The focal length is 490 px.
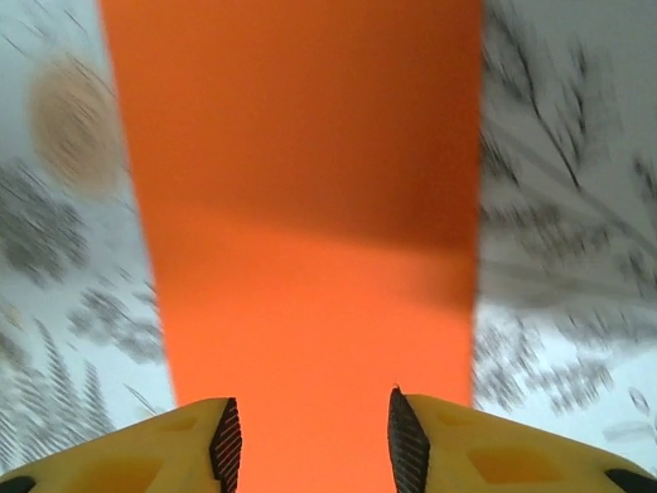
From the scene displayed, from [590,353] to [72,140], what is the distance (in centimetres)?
15.2

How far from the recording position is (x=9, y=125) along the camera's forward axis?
0.516 feet

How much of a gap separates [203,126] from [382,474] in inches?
4.31

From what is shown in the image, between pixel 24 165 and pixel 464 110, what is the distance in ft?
0.470

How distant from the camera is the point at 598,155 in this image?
0.095 meters

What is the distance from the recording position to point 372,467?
5.66 inches

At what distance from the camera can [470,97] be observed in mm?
100

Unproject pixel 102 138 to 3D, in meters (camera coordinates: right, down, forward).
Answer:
(-0.067, -0.032, 0.143)

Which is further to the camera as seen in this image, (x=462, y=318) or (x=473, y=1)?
(x=462, y=318)

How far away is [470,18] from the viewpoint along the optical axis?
95mm

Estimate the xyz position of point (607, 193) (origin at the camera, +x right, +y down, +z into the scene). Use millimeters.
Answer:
(54, -10, 97)

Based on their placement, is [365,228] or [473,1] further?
[365,228]

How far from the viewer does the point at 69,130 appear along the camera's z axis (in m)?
0.147

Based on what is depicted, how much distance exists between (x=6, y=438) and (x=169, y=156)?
0.185m

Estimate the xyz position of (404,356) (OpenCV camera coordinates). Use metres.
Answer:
(0.019, 0.028, 0.127)

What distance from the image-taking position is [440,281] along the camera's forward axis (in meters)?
0.116

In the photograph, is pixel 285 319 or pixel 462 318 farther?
pixel 285 319

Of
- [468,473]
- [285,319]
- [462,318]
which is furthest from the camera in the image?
[285,319]

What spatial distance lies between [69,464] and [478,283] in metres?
0.086

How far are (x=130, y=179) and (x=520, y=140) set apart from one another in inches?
4.22

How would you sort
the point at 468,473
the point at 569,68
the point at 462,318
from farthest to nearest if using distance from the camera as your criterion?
the point at 462,318 > the point at 569,68 > the point at 468,473

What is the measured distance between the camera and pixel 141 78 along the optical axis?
0.130 m

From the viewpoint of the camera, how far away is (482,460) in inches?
2.87
